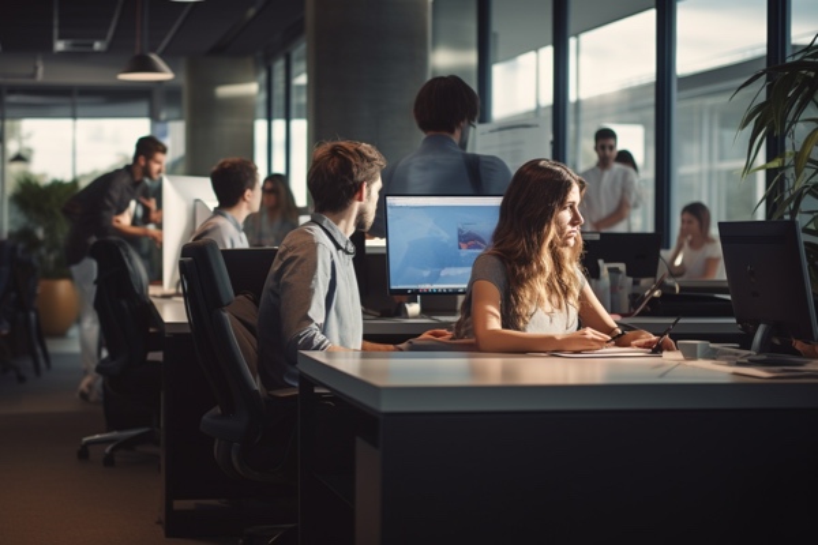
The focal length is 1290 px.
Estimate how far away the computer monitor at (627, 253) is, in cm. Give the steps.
Edges: (582, 254), (660, 255)
True size ≈ 32.6 cm
Apparent size = √((660 - 582)² + (255 - 254)²) = 78 px
Depth = focal length × true size / apparent size = 1290 × 32.6 / 78 = 539.2 cm
